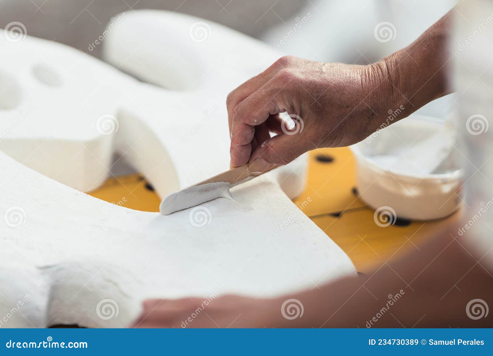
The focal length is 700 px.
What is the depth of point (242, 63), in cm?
70.9
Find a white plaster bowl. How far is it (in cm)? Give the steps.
Location: (406, 182)
Endpoints: (365, 139), (452, 212)
Apparent size = √((452 - 365)² + (212 - 139)²) = 114 px
True size ≈ 9.9 cm
Depth = focal length · true size / apparent size = 700 · 9.9 / 114 = 60.8 cm
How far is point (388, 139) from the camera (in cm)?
66.8
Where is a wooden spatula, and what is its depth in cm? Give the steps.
Location: (211, 187)
Endpoints: (159, 209), (276, 165)
Apparent size = √((276 - 159)² + (209 - 165)²) = 125 px
True size ≈ 9.8 cm
Depth = focal length · true size / apparent size = 700 · 9.8 / 125 = 54.9 cm
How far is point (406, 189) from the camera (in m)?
0.59
